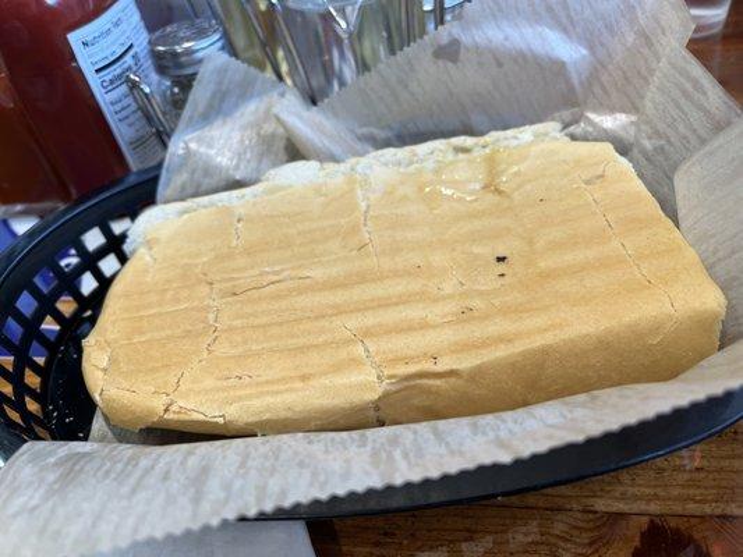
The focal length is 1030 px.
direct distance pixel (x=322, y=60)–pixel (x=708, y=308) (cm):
26.0
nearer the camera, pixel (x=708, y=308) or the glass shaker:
pixel (x=708, y=308)
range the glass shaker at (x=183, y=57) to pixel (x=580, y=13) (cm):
21.7
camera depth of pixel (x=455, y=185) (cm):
50.8
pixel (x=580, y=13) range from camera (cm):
51.6
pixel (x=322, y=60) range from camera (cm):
57.6
